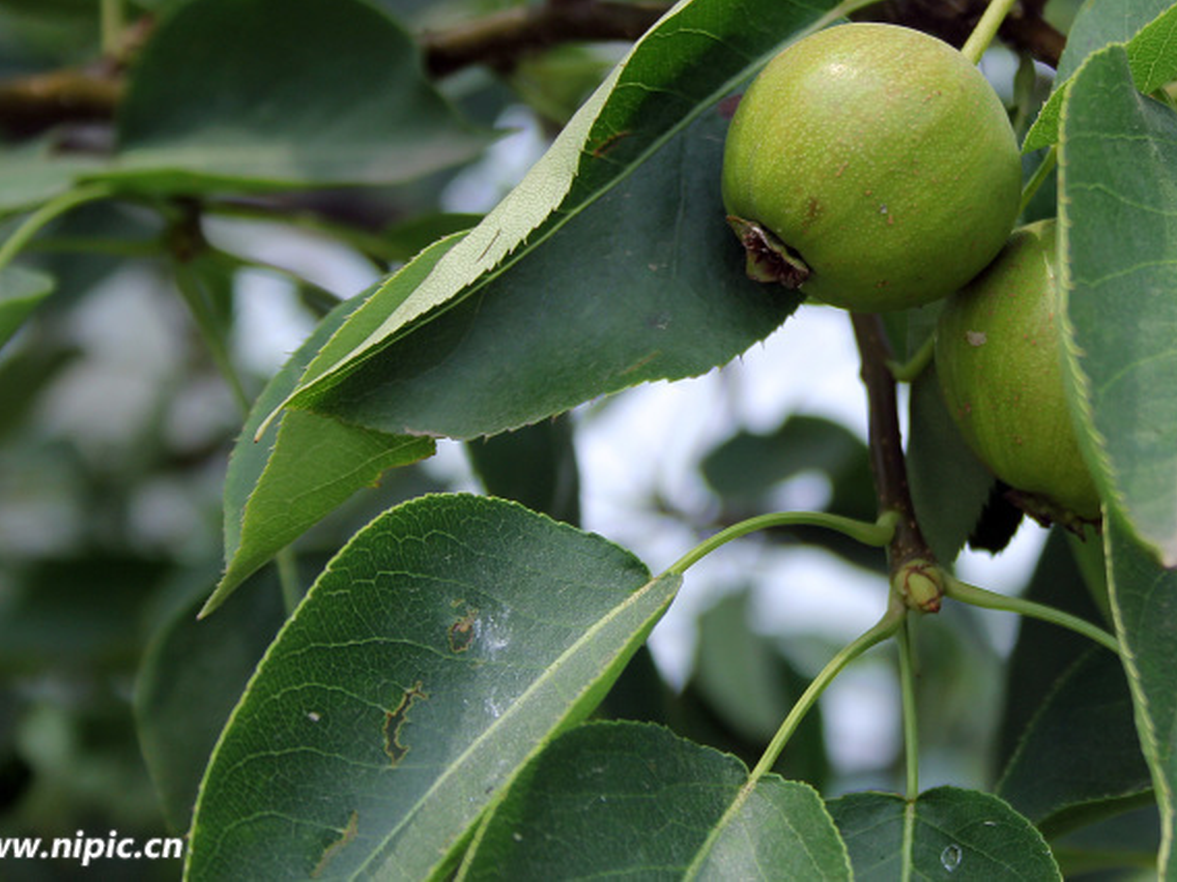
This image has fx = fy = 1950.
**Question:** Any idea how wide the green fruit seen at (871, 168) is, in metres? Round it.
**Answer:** 0.03 m

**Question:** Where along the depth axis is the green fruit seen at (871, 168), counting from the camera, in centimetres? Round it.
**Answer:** 18 cm

